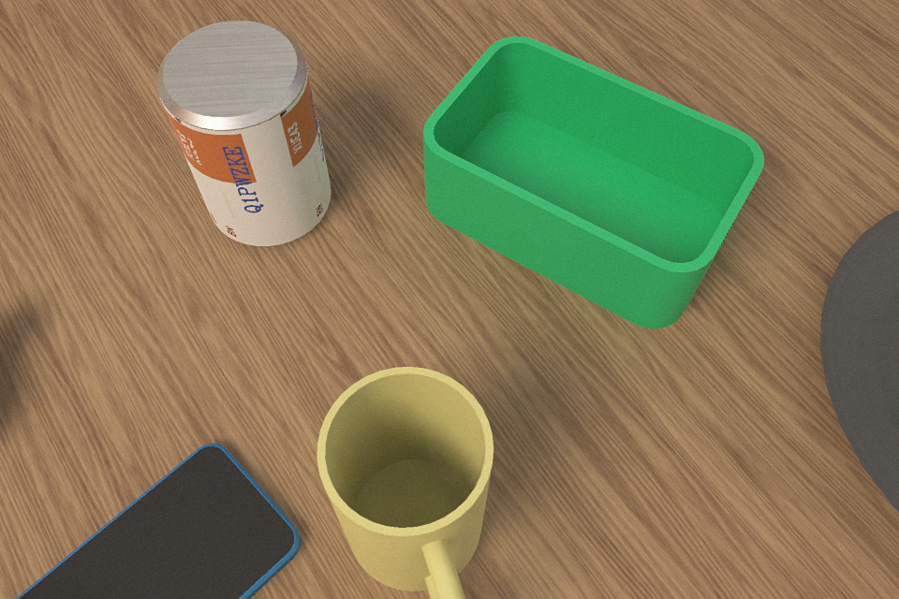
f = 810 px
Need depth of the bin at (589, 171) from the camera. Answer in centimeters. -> Roughly 50.6 cm from the viewpoint.
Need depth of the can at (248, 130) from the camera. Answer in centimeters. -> Roughly 39.0 cm from the viewpoint.
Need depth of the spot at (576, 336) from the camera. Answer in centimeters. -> Roughly 45.3 cm from the viewpoint.
